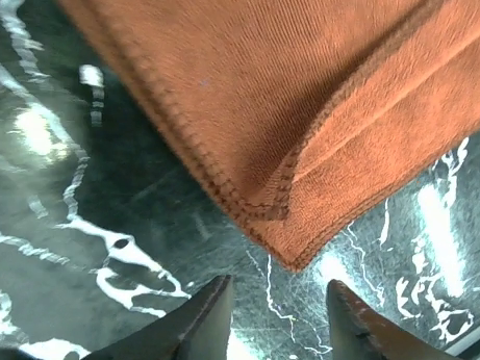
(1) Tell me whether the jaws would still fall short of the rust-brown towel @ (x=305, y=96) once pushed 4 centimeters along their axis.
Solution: Yes
